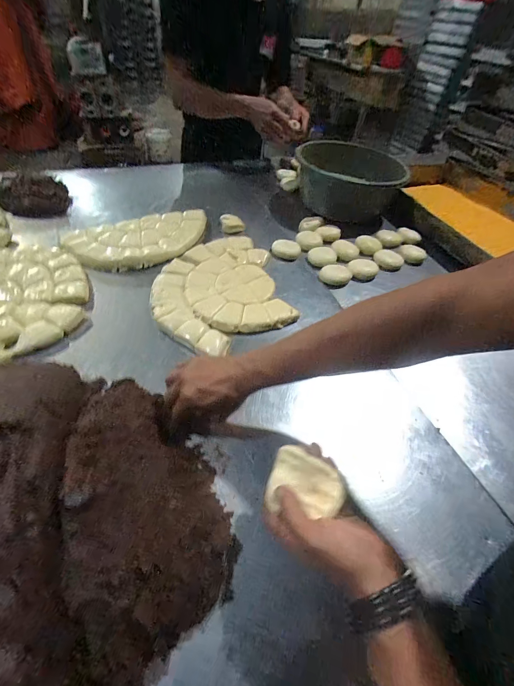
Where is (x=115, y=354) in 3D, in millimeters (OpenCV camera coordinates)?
(-227, 19, 488)

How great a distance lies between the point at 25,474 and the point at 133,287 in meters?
0.38

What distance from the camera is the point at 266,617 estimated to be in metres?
0.30

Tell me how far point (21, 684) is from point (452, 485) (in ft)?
1.54

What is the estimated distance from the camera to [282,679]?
0.900 ft

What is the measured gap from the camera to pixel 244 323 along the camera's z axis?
1.725 feet

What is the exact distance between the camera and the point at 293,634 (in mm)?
294

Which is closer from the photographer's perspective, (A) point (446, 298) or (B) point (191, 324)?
(A) point (446, 298)

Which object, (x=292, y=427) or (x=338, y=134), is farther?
(x=338, y=134)

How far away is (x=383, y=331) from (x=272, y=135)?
955 millimetres

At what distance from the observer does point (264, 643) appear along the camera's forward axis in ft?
0.95

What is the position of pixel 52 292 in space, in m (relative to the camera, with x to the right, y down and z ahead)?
(-0.374, -0.093, 0.557)

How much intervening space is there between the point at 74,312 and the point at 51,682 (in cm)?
45.3

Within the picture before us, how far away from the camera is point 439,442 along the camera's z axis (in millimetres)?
437

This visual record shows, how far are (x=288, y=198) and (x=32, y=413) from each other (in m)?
0.86

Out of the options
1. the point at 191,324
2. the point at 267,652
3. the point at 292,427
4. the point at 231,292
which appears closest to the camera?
the point at 267,652

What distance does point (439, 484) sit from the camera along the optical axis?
0.40 metres

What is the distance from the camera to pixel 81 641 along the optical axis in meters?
0.25

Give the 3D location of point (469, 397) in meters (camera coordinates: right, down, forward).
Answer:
(0.336, 0.085, 0.479)

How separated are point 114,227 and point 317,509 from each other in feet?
2.28

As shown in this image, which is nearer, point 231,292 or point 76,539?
point 76,539

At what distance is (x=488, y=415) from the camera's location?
1.511ft

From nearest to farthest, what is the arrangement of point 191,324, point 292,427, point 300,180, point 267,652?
point 267,652 → point 292,427 → point 191,324 → point 300,180
